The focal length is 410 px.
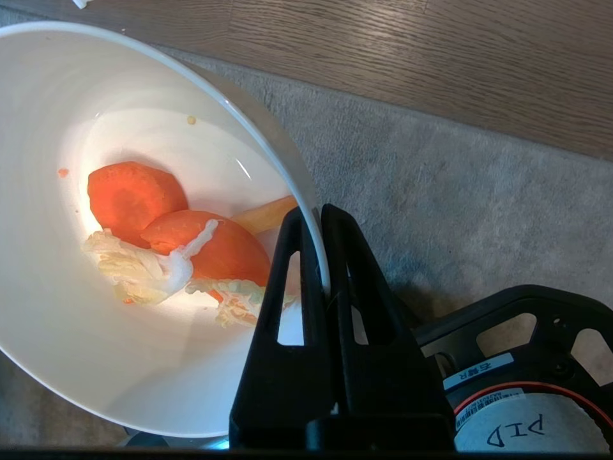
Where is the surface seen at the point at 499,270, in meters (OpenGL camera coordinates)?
(0.333, -0.070, -0.725)

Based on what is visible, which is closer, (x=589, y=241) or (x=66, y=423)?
(x=589, y=241)

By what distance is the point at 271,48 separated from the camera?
2.206 feet

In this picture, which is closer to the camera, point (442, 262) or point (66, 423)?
point (442, 262)

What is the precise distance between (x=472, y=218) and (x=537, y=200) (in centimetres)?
10.2

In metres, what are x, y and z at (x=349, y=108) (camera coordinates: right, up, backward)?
(0.070, 0.199, -0.683)

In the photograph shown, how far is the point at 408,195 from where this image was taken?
70.9 cm

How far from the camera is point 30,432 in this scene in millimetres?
978

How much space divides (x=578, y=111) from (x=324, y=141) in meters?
0.390

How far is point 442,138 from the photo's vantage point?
0.678m

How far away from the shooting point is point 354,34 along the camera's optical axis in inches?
25.68

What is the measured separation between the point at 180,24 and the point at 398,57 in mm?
363

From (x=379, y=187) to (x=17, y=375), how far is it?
941 mm

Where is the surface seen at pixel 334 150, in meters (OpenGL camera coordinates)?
(0.048, 0.135, -0.703)

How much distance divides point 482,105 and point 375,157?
182mm

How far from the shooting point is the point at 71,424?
953 mm

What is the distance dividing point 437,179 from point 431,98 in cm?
13.1

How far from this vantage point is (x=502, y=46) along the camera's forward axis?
633mm

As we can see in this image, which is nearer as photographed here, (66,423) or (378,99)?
(378,99)

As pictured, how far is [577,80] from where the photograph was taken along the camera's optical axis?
63.3 cm

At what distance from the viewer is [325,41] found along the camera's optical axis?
660 millimetres
